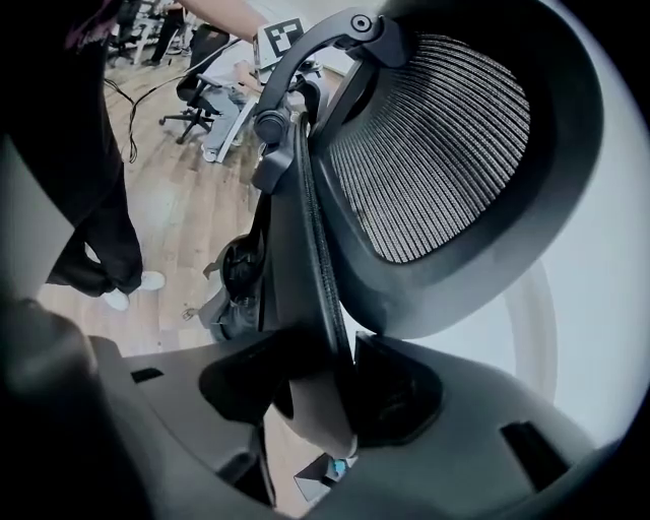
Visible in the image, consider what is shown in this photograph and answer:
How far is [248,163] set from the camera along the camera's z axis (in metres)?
1.428

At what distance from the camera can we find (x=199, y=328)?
26.73 inches

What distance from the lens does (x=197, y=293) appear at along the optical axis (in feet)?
2.413

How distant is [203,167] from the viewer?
1.004 m

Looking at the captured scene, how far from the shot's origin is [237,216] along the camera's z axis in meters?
1.127

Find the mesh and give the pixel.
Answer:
(438, 131)

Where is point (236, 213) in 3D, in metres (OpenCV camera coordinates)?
(-0.741, -0.369, 1.131)

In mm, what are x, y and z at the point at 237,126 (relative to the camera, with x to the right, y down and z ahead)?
(-725, -1077, 912)

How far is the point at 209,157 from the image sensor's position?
1.040 meters

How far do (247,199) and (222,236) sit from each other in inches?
18.61

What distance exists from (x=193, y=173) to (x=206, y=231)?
22.26 inches

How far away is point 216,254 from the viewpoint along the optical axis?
908 mm

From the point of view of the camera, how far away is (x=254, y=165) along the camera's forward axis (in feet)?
4.886

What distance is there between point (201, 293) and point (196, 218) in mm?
520
